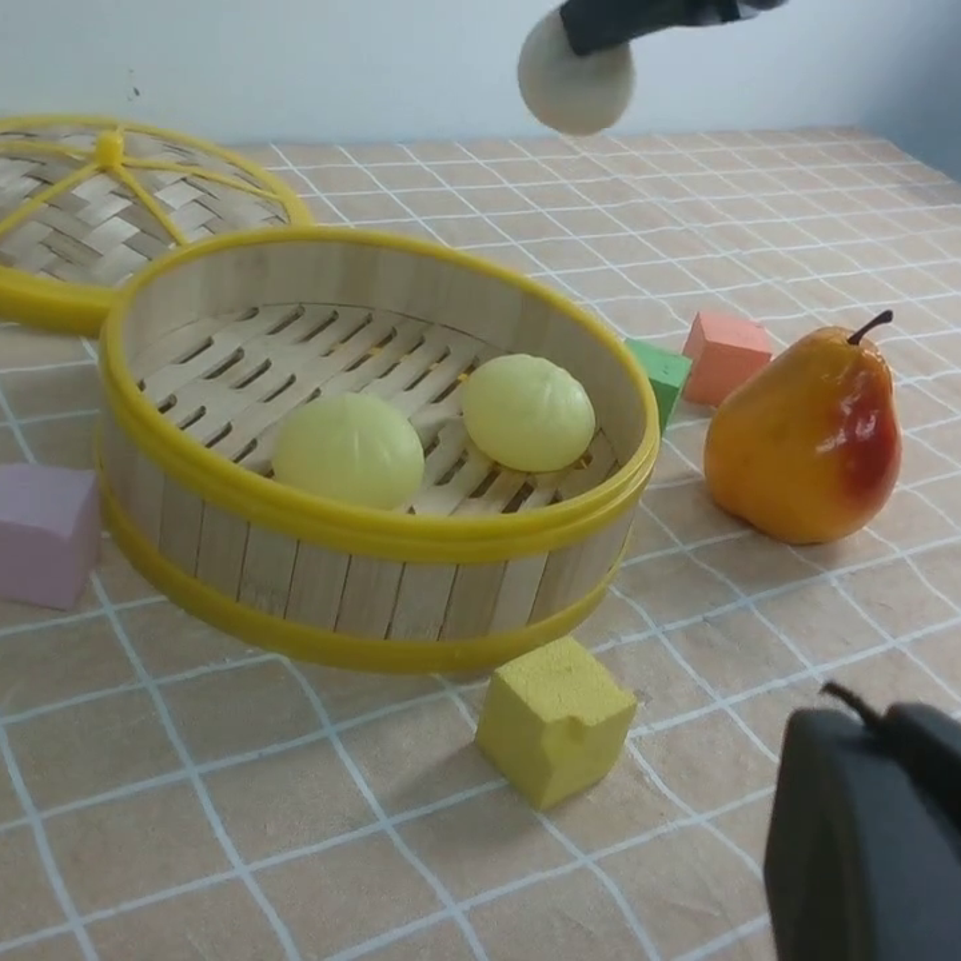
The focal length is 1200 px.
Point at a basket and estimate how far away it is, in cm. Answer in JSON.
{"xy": [270, 318], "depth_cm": 55.4}
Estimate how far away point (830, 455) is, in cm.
50.0
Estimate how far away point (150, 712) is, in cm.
38.9
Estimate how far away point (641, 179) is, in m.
0.931
